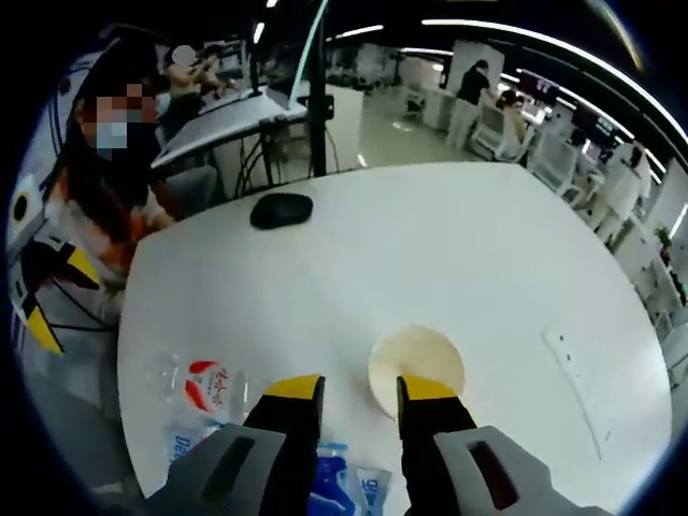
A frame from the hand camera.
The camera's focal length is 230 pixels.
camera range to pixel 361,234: 325 millimetres
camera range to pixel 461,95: 2077 millimetres
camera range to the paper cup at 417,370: 141 millimetres
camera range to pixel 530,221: 398 millimetres
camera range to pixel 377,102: 3874 millimetres
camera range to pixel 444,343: 144 millimetres
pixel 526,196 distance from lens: 480 millimetres
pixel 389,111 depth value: 3576 millimetres
